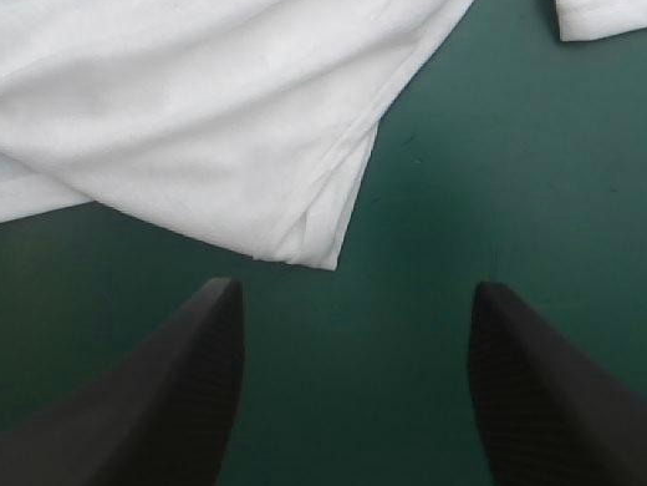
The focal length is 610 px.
| distance, fingertips to the T-shirt located at (203, 105) (centimeters) | 15.6 |
